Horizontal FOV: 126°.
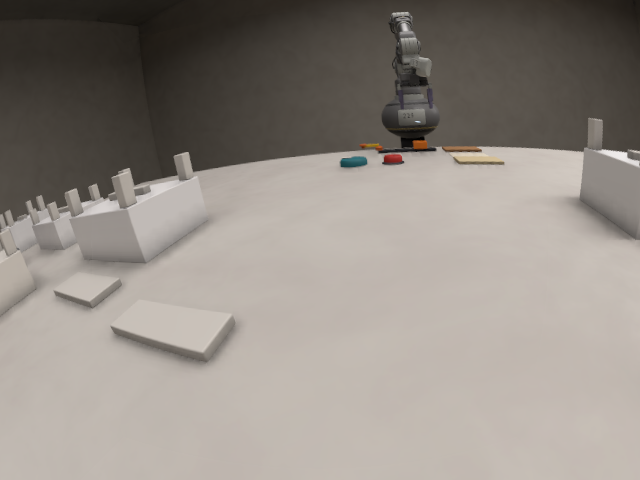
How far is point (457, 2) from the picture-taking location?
360.8cm

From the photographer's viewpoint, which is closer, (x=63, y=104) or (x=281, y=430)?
(x=281, y=430)

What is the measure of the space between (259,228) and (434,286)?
0.294m

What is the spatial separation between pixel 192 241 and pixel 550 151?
50.48 inches

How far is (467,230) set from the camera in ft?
1.135

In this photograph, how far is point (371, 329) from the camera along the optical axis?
21.3 centimetres

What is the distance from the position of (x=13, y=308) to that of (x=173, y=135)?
7198 millimetres

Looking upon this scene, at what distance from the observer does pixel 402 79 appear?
88.1 centimetres

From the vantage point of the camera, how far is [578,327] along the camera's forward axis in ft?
0.517

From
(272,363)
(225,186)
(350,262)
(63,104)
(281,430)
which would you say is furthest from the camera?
(63,104)

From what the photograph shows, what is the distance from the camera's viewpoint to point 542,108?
3982 millimetres

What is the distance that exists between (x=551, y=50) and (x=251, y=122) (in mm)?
6322

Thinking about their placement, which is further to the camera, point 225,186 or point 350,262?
point 225,186

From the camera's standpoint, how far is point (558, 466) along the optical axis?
79 mm

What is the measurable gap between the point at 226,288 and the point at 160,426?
0.171m

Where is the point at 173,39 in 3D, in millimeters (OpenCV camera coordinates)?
(-3467, -4745, 5128)

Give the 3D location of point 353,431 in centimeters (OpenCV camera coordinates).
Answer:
(1.8, 10.6, 13.6)

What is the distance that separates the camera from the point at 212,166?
6.314 m

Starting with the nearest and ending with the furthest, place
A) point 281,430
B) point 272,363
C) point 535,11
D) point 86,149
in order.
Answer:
point 281,430 < point 272,363 < point 535,11 < point 86,149

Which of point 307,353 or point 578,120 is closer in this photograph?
point 307,353

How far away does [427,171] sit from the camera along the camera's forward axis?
682 millimetres

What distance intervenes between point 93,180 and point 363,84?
19.064ft

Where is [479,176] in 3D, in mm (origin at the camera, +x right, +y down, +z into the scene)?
(368, -146, 592)
